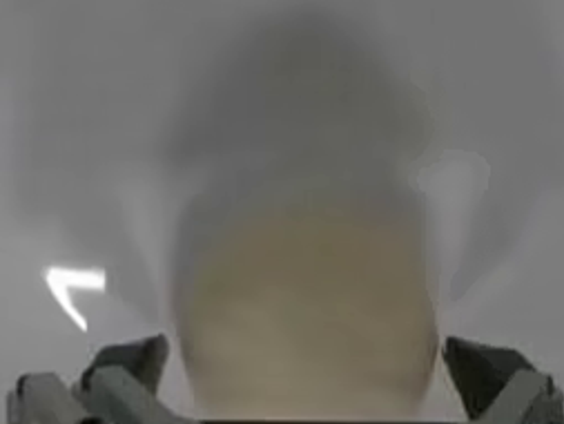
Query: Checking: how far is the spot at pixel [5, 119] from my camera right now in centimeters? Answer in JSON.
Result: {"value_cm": 23.0}
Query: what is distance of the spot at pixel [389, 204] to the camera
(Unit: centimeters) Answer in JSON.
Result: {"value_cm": 24.7}
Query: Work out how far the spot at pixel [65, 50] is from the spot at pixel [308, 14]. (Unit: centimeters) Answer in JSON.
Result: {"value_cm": 7.9}
